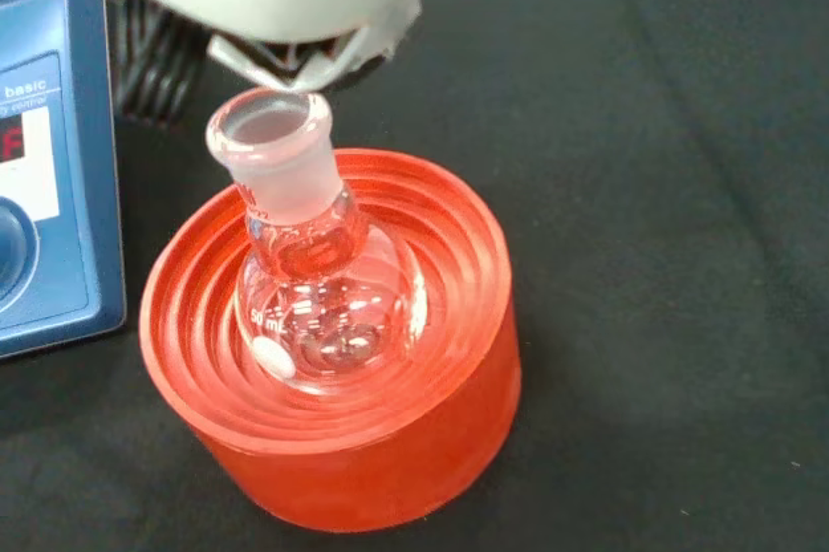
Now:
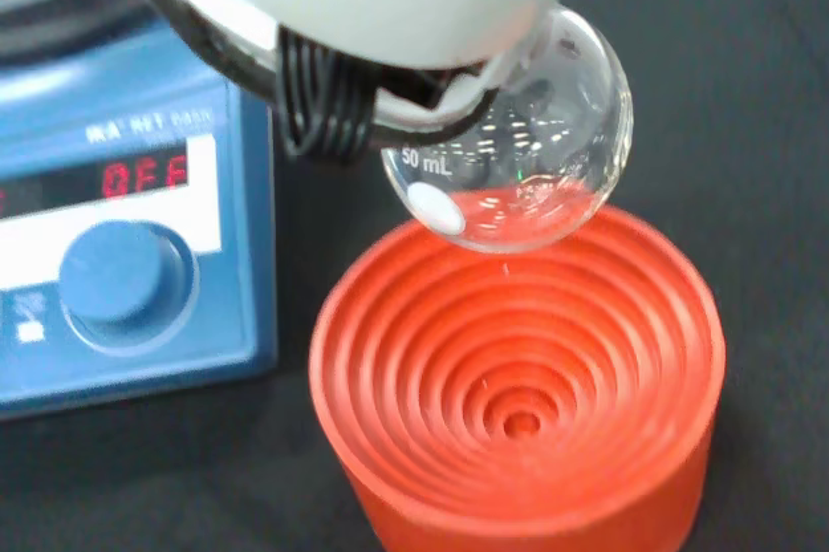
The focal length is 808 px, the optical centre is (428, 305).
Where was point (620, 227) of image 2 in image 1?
[421, 170]
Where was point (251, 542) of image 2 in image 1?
[110, 488]
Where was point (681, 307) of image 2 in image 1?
[476, 238]
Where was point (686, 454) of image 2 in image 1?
[472, 367]
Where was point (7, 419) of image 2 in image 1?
out of view
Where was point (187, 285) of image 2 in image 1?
[29, 252]
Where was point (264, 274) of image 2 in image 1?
[107, 236]
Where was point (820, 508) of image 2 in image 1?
[614, 409]
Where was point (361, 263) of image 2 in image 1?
[188, 219]
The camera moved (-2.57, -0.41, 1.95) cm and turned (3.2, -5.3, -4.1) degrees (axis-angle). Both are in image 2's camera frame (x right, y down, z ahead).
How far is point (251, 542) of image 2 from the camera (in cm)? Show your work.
In image 1: (110, 488)
Lens distortion: small
Without the rotation = (110, 488) rotated by (-3.2, 5.3, 4.1) degrees = (176, 509)
Parallax in x = 176 - 251 = -75 px
Pixels from centre = 176 - 428 = -252 px
Depth = (focal length × move right - pixels from centre × move ahead) / parallax = (808 × (-2.57) - (-252) × 1.95) / (-75) = (-2076.56 - (-491.4)) / (-75) = -1585.16 / (-75) = 21.1 cm
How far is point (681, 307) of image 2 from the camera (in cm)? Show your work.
In image 1: (476, 238)
Lens distortion: small
Without the rotation = (476, 238) rotated by (-3.2, 5.3, 4.1) degrees = (554, 289)
Parallax in x = 554 - 681 = -127 px
Pixels from centre = 554 - 428 = 126 px
Depth = (focal length × move right - pixels from centre × move ahead) / parallax = (808 × (-2.57) - 126 × 1.95) / (-127) = (-2076.56 - 245.7) / (-127) = -2322.26 / (-127) = 18.3 cm
